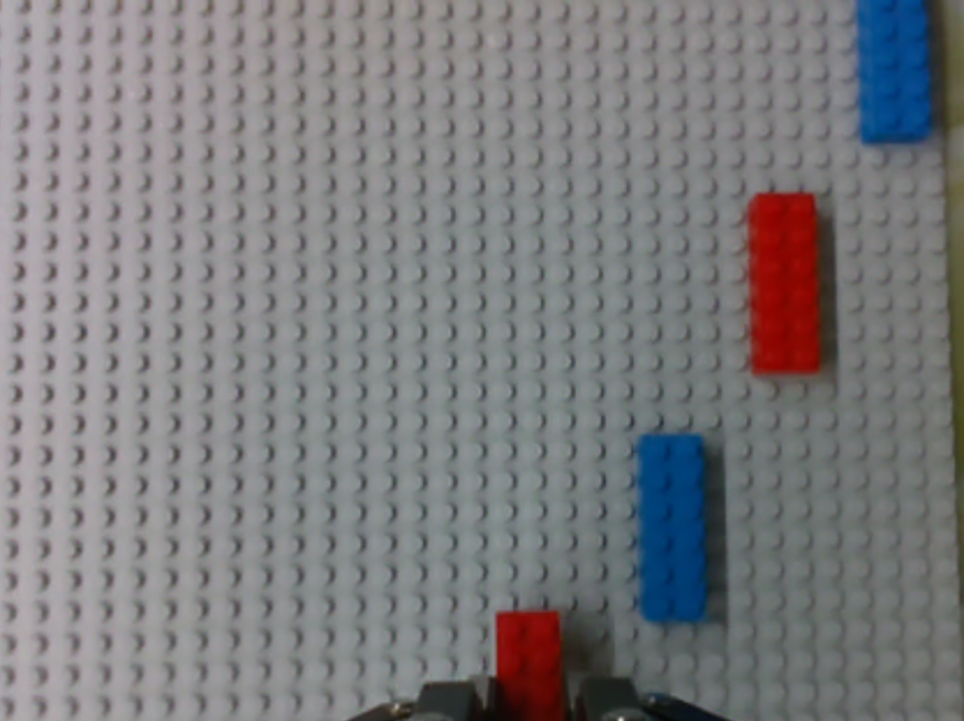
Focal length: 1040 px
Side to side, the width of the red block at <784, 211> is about 0.02 m.
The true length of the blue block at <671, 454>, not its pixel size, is 0.05 m.
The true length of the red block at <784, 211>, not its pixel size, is 0.05 m.
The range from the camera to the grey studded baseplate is 0.28 m.
